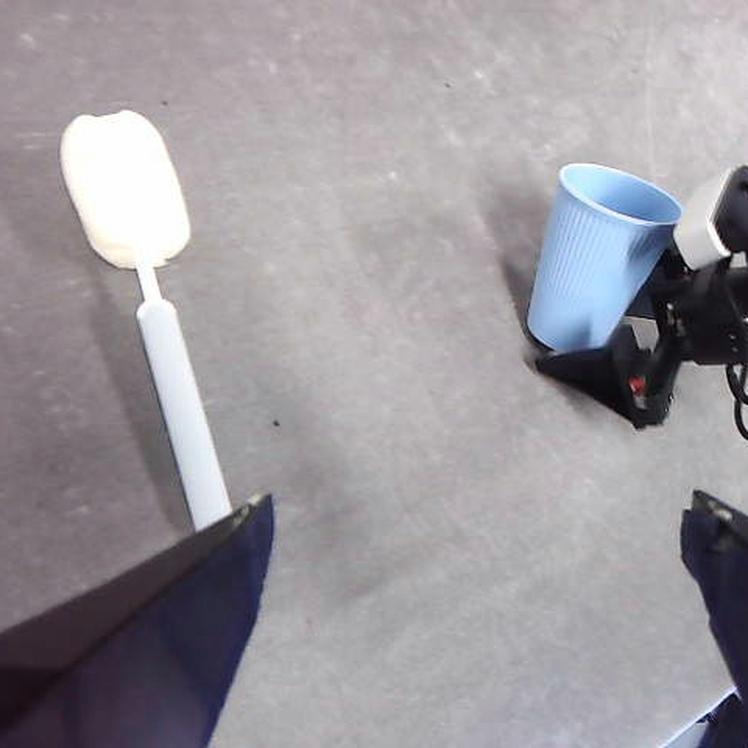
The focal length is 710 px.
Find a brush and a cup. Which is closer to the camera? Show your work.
Brush: pixel (175, 391), depth ≈ 37.0 cm
Cup: pixel (594, 257), depth ≈ 43.0 cm
Depths: 37.0 < 43.0
Answer: brush
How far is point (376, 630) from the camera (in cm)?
37.1
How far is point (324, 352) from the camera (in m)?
0.438
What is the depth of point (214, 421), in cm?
39.2
